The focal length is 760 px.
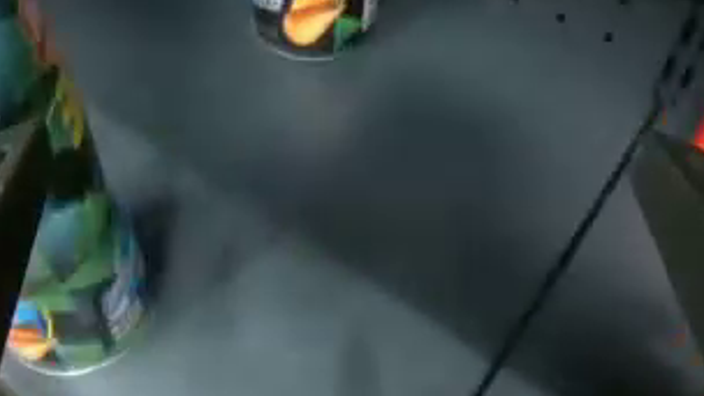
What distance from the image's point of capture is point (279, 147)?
363mm

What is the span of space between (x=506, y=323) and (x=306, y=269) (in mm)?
85

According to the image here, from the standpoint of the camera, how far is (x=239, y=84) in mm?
384

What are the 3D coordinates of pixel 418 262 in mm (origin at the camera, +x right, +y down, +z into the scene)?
(28, 28, 332)

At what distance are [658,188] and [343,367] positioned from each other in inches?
8.16

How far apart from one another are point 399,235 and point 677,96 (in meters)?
0.150

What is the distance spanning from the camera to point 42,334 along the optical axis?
0.267m

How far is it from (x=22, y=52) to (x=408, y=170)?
210 mm

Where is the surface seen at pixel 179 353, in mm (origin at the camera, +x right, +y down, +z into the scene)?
(-71, 63, 307)

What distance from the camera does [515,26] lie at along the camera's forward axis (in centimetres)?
40.5

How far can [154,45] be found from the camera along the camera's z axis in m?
0.398

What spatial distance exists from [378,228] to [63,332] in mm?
141

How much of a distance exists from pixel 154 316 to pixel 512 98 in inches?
7.93

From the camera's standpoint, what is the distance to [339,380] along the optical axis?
30.2cm

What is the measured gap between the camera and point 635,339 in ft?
1.021

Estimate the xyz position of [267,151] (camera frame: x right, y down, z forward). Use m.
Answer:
(-0.041, -0.022, 0.362)

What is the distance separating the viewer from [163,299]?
1.050 feet

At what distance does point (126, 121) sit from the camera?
371mm
